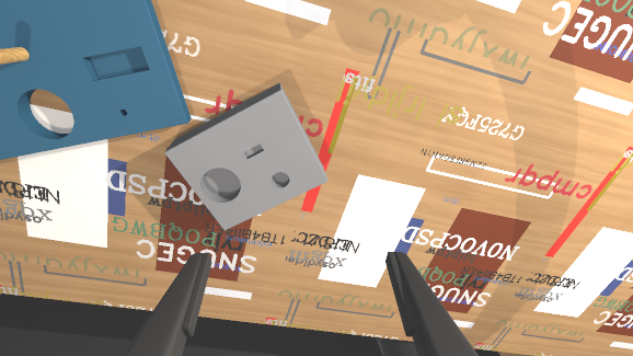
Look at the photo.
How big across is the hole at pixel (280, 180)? ~1.6 centimetres
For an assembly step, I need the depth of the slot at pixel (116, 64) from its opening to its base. ~0.8 centimetres
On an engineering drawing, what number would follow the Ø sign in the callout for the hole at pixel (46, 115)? ~4.1 centimetres
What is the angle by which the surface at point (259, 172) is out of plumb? ~90 deg
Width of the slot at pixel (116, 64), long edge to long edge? ~1.7 centimetres
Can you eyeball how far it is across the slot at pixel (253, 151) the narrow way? ~0.7 centimetres
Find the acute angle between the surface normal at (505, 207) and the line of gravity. ~0 deg
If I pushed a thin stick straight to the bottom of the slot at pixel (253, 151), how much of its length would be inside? ~0.5 centimetres
